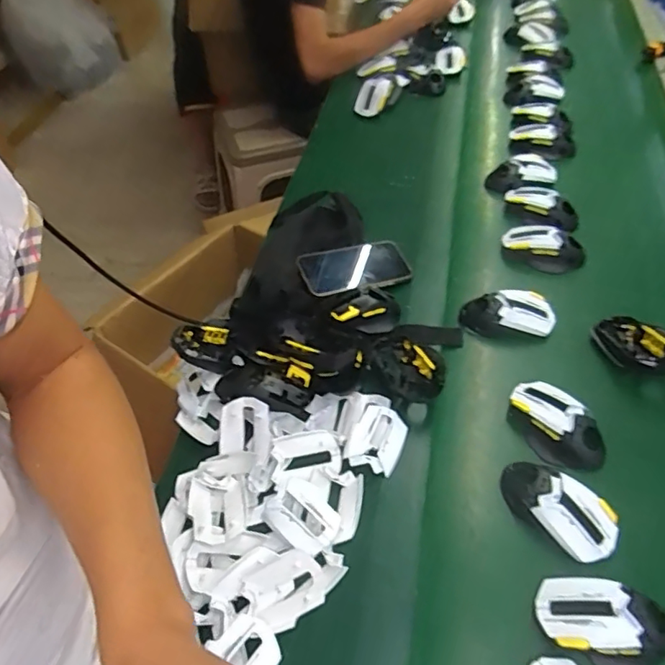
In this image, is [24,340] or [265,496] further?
[265,496]

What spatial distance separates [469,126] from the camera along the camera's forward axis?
1115 millimetres

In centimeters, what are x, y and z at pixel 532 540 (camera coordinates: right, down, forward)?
(20.3, 21.1, 55.3)

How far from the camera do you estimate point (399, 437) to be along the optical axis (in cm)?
62.7

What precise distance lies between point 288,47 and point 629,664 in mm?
1467

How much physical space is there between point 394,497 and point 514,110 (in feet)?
2.65

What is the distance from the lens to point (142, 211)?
2119mm

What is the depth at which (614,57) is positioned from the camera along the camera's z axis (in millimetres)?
1179

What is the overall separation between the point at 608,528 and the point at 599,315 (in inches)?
11.72

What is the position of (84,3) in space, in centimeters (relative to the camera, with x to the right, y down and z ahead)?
(-105.3, -139.9, 231.9)

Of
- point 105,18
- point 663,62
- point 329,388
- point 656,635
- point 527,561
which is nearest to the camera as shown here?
point 656,635

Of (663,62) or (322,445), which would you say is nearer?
(322,445)

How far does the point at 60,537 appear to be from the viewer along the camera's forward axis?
1.265 feet

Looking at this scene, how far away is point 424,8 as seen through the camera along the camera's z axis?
47.05 inches

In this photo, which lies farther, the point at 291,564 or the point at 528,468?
the point at 528,468

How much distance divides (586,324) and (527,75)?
25.17 inches

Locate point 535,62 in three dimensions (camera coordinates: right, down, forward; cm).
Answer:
(41.9, -55.7, 112.5)

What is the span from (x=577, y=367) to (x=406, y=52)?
0.85 meters

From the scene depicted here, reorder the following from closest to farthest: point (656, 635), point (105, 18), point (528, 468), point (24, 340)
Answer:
point (24, 340) < point (656, 635) < point (528, 468) < point (105, 18)

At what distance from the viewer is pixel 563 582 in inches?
20.16

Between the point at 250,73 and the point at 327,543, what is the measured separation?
1.40m

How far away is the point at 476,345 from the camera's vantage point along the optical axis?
728 mm

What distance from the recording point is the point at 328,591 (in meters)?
0.52
